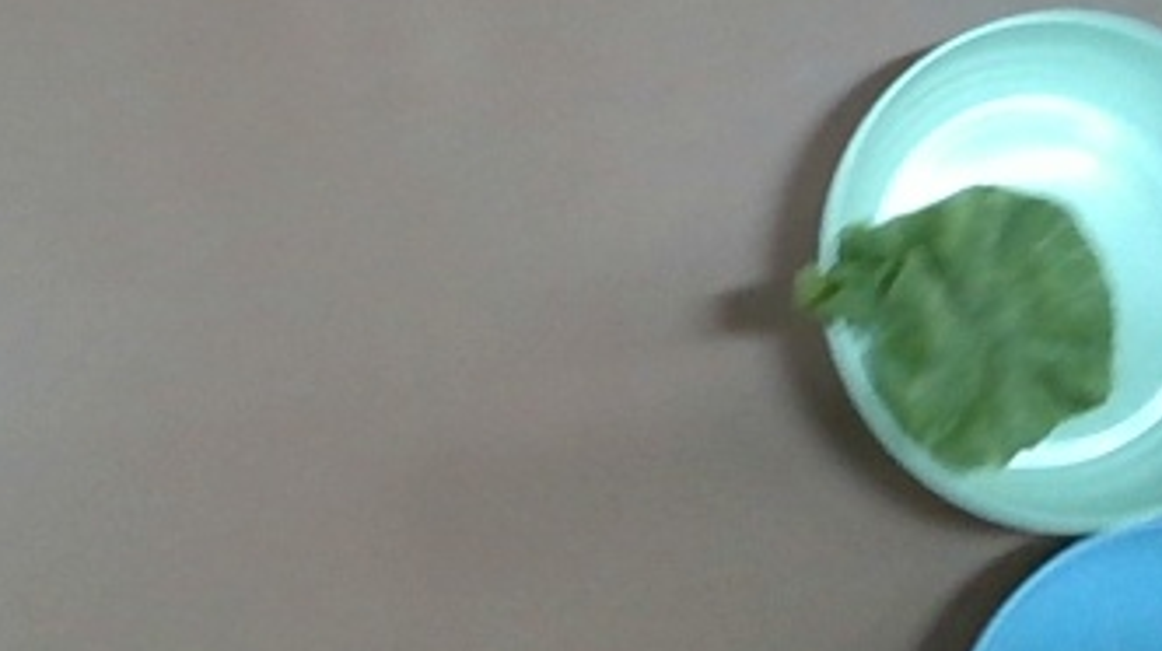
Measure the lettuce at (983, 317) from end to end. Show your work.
Actual span: about 10.2 cm
Opposite edges: (902, 218), (1066, 418)
Span in pixels = sqrt((1066 - 902)^2 + (418 - 218)^2) = 259 px
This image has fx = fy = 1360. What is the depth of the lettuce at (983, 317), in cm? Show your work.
Distance = focal length * actual span / span in pixels = 1360 * 10.2 / 259 = 53.6 cm
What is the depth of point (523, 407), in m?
0.521
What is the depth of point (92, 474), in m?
0.507
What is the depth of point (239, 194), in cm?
52.0
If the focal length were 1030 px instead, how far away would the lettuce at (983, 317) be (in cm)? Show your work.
Distance = focal length * actual span / span in pixels = 1030 * 10.2 / 259 = 40.6 cm
